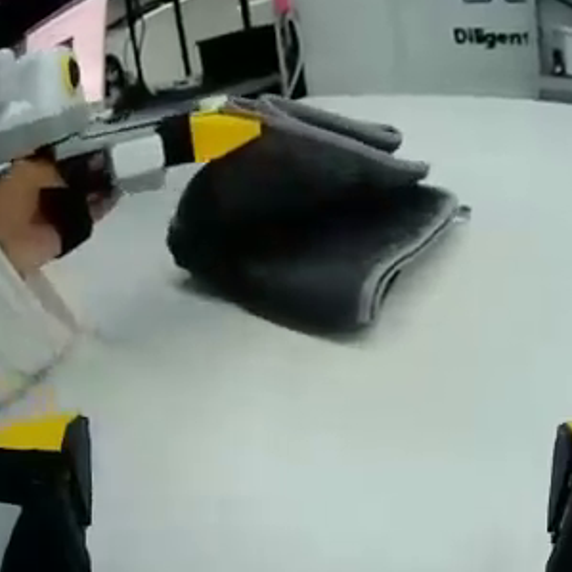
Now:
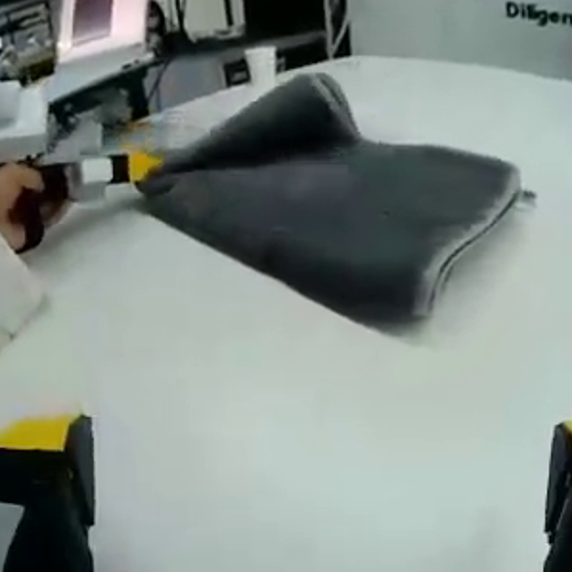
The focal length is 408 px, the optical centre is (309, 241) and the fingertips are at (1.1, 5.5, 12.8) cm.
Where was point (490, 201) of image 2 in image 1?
[426, 218]
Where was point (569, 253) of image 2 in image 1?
[507, 259]
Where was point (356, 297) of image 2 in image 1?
[301, 314]
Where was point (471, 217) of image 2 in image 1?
[407, 234]
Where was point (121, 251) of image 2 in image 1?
[97, 287]
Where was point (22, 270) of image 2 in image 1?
[32, 302]
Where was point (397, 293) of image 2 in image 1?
[338, 309]
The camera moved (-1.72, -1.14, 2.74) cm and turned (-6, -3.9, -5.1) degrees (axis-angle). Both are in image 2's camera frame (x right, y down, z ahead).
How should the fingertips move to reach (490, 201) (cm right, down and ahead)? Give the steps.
Same point in image 1: (426, 218)
Lens distortion: too large to triangulate
Depth by eye ≈ 26.6 cm
Right of the camera ≈ 12.7 cm
Down from the camera ≈ -2.8 cm
Offset = (right, down, depth) - fingertips = (12.7, -2.8, 26.6) - (1.1, 5.5, 12.8) = (11.6, -8.3, 13.8) cm
Between the fingers? no
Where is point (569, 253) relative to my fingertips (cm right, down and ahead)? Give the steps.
Same point in image 1: (507, 259)
Lens distortion: too large to triangulate
Depth by eye ≈ 26.2 cm
Right of the camera ≈ 19.5 cm
Down from the camera ≈ 0.9 cm
Offset = (right, down, depth) - fingertips = (19.5, 0.9, 26.2) - (1.1, 5.5, 12.8) = (18.4, -4.6, 13.4) cm
Between the fingers? no
